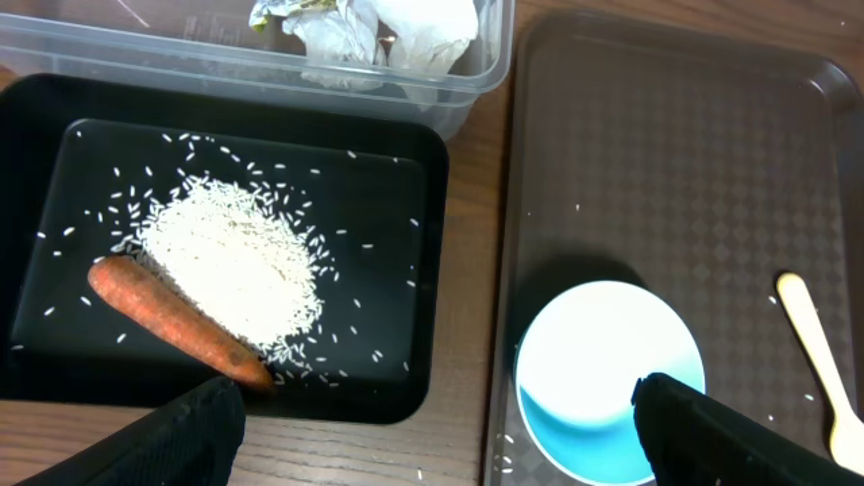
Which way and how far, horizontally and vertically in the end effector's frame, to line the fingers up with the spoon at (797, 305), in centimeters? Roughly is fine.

right by 27 centimetres; down by 11 centimetres

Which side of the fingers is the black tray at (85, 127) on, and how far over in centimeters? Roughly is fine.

left by 24 centimetres

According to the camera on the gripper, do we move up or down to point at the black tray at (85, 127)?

up

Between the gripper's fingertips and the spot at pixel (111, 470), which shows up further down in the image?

the spot at pixel (111, 470)

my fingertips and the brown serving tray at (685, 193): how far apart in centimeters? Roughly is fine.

32 centimetres

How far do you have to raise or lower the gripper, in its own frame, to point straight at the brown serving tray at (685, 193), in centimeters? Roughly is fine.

down by 4 centimetres

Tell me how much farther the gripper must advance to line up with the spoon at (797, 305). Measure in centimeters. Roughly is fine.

21 centimetres

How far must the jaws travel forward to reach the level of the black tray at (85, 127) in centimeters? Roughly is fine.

23 centimetres

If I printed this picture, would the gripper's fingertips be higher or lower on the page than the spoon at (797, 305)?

lower

